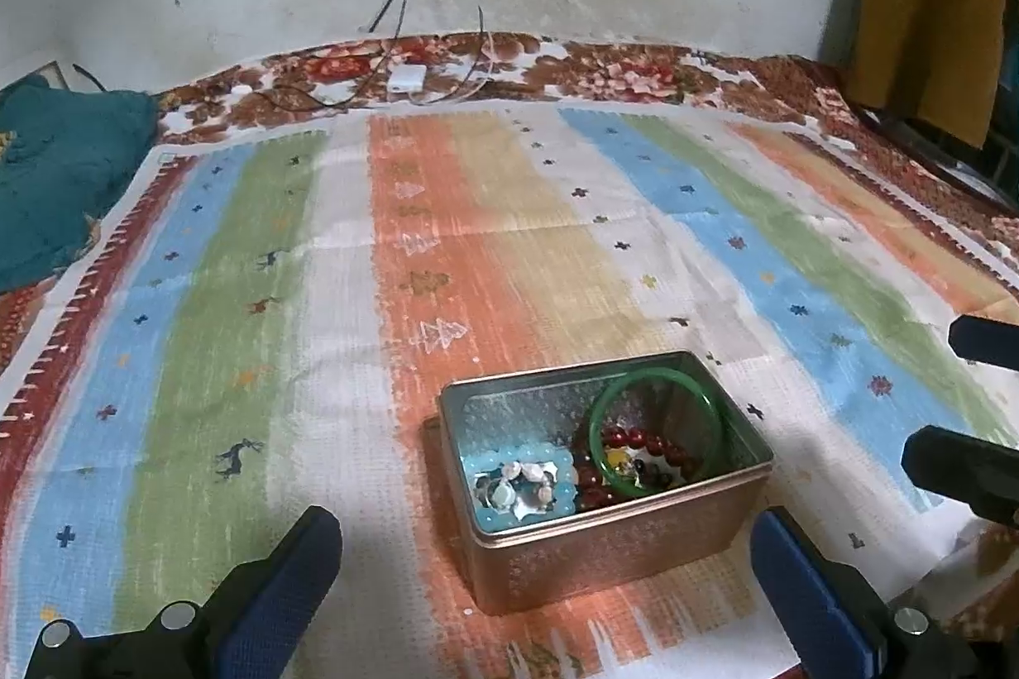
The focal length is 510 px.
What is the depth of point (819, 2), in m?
1.04
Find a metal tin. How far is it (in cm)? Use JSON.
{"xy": [519, 567], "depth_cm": 19.7}
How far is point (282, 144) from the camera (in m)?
0.65
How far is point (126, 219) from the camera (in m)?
0.49
